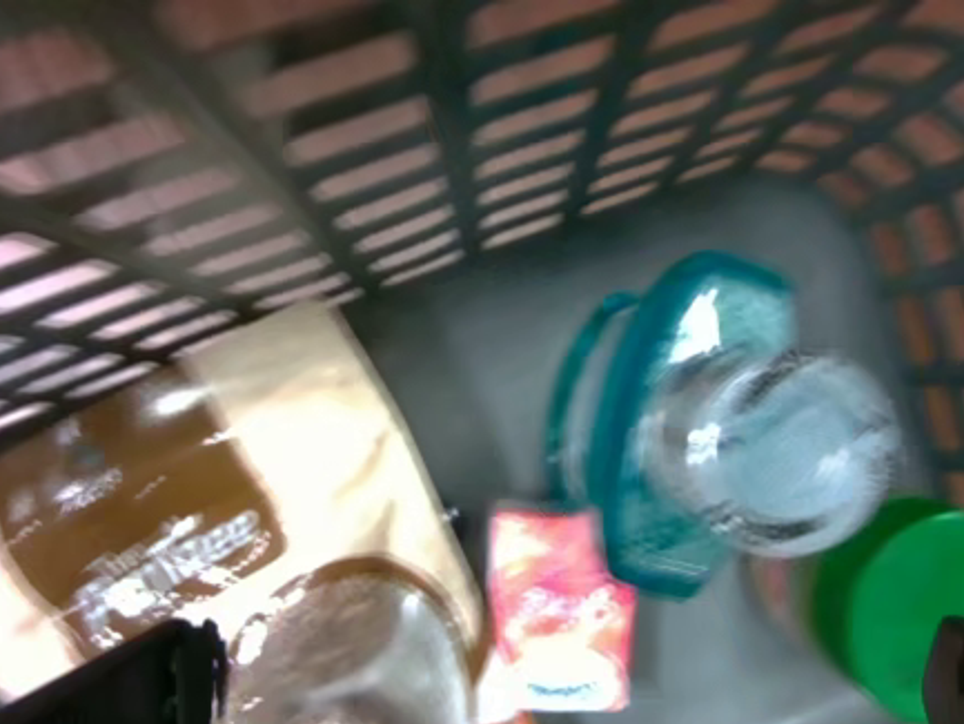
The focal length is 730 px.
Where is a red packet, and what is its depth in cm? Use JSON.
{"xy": [564, 609], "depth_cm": 24.9}
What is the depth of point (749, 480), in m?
0.105
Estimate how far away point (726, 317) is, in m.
0.145
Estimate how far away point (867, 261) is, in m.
0.279
